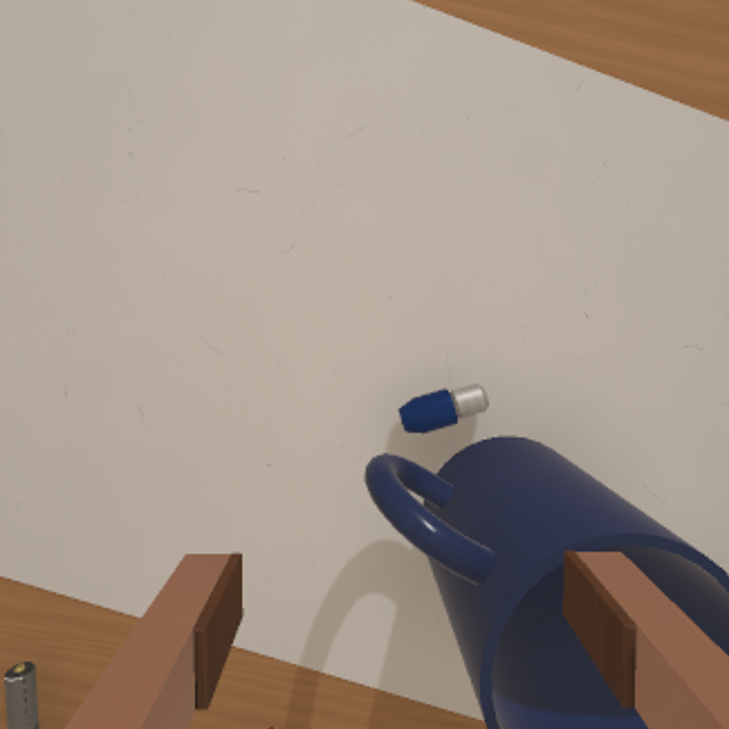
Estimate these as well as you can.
From the current fingertip position, the plug is reached by moving 0.023 meters to the right, 0.018 meters up and 0.093 meters forward.
For a straight-on approach to the battery, shift the end effector 0.142 meters to the left and 0.101 meters down.
Lining my fingers up with the mug takes a sideways move of 0.034 meters to the right.
